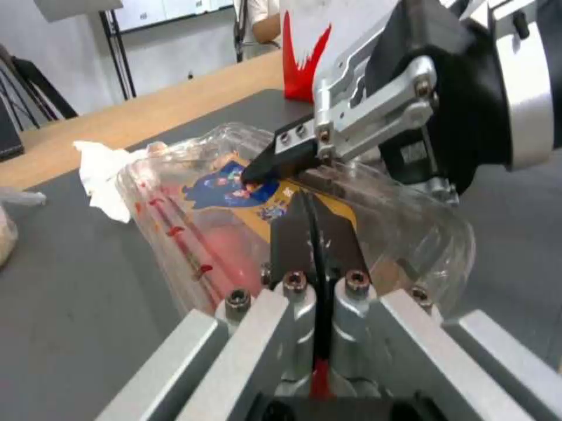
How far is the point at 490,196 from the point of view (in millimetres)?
190

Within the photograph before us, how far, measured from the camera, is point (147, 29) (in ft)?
7.776

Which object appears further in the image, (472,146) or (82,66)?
(82,66)

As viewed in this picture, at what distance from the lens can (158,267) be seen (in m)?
0.177

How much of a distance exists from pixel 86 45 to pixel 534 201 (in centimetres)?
285.4

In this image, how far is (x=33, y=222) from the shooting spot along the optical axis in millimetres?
239

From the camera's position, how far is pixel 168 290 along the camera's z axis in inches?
6.42

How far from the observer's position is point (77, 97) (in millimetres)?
2313

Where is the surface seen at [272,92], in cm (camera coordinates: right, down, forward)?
(-1.2, -14.3, 45.3)

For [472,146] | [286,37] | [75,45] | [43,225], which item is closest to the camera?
[472,146]

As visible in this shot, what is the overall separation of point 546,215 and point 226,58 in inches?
134.23

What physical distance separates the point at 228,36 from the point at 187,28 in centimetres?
48.3

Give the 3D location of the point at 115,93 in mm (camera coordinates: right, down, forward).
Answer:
(-1435, -784, 2477)

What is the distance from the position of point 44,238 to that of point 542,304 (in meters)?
0.315

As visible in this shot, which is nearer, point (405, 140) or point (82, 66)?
point (405, 140)

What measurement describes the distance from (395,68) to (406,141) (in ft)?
0.109

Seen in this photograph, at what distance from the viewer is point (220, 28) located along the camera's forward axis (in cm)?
308.7

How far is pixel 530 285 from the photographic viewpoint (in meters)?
0.136

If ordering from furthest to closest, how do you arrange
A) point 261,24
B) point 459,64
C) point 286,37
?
point 261,24, point 286,37, point 459,64

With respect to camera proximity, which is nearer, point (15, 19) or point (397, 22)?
point (397, 22)

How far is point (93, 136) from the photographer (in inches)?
16.96

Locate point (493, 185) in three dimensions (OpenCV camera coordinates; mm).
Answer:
(150, -15, 198)

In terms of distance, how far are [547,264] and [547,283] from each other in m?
0.013
